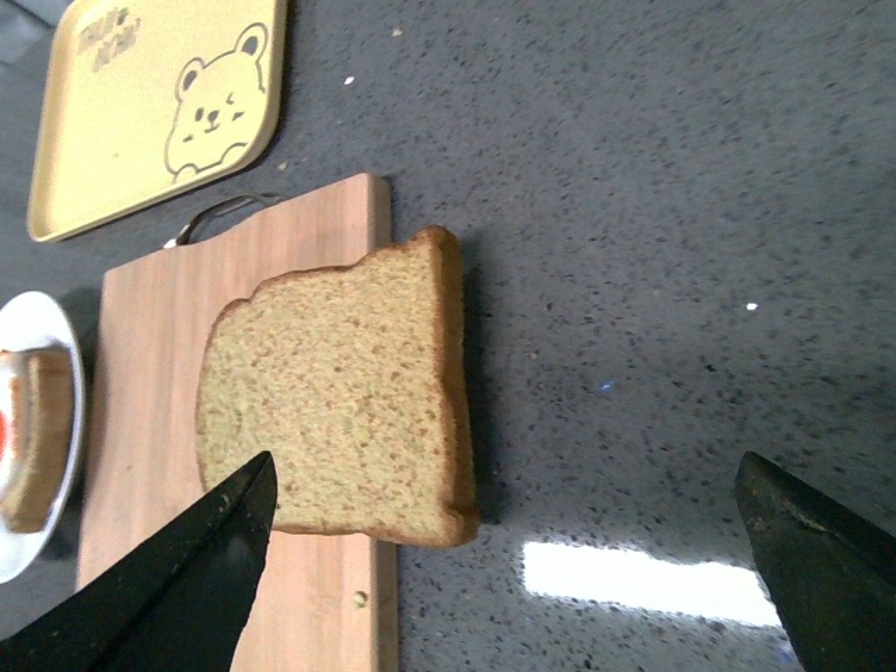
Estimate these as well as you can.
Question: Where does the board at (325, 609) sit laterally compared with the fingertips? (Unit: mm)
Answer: It comes to 59 millimetres left.

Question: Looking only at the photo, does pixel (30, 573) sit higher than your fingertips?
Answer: Nope.

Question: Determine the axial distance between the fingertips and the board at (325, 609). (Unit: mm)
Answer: Close to 68 millimetres.

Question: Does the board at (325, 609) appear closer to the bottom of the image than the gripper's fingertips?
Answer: Yep.

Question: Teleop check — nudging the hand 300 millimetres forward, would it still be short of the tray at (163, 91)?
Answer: yep

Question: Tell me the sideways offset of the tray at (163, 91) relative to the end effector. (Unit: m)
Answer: Close to 0.219 metres left.

